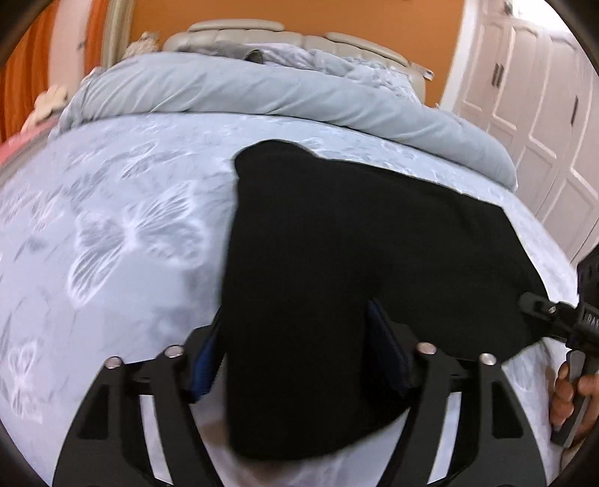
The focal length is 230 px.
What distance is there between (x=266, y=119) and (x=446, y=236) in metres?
0.482

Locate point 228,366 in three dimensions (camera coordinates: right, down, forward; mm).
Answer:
(-29, 52, 84)

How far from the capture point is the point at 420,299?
129 millimetres

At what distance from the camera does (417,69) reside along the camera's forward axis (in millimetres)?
1319

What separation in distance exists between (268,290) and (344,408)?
0.216 feet

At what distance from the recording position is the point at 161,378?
56mm

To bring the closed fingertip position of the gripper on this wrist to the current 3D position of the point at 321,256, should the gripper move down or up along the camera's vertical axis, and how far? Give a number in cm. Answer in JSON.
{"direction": "up", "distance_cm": 2.7}

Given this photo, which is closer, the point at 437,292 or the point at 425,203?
the point at 437,292

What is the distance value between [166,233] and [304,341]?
15.2cm

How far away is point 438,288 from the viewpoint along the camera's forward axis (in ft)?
0.443

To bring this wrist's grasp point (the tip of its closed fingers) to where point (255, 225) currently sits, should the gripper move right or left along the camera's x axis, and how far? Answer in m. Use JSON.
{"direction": "left", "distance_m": 0.026}

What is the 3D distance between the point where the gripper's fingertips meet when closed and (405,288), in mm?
68

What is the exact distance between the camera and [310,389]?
8.0 centimetres

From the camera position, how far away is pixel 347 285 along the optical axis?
119mm

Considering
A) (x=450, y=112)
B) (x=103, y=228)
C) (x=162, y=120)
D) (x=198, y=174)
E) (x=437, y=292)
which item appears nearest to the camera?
(x=437, y=292)

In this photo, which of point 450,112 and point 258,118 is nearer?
point 258,118

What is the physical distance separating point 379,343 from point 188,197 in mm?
217

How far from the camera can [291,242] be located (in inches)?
5.10

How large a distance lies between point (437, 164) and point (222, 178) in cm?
55.2

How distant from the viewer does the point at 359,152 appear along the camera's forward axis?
41.0cm

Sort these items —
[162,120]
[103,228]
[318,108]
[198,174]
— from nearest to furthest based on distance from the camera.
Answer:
1. [103,228]
2. [198,174]
3. [162,120]
4. [318,108]

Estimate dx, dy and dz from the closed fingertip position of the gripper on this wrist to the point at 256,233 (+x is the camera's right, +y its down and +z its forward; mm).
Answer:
(-25, -40, 5)

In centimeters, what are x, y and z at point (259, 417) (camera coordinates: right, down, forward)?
(-1.5, 6.8, 7.0)

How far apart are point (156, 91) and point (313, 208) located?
653 millimetres

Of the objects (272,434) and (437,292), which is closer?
(272,434)

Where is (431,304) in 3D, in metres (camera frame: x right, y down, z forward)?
(0.086, 0.039, 0.128)

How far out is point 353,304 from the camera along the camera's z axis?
0.113m
